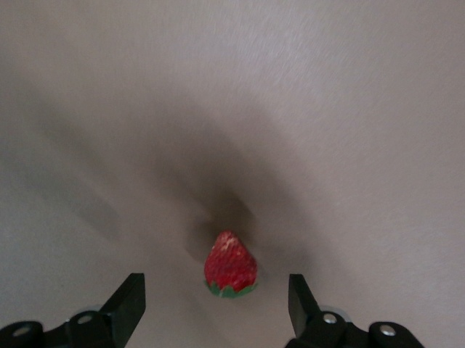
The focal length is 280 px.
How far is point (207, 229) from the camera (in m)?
0.172
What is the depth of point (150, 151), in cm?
16.0
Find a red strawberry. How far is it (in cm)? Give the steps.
Location: (229, 268)
Edges: (230, 231), (230, 296)
Size in the image = 296 - 231 = 65 px
Real size ~ 3.5 cm
Distance = focal length * real size / size in the image = 280 * 3.5 / 65 = 15.1 cm
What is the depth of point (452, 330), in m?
0.189
